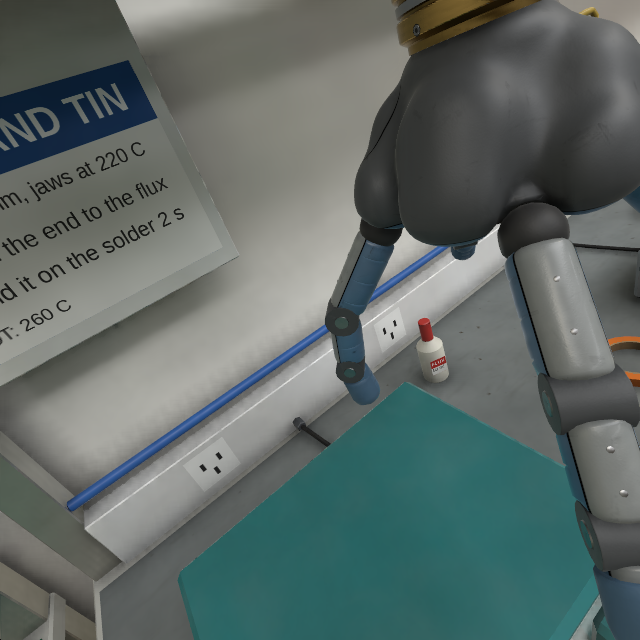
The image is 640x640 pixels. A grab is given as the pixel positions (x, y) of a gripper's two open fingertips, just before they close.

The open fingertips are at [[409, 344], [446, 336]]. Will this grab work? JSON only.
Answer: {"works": true}

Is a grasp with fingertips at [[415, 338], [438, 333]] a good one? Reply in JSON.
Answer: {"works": true}

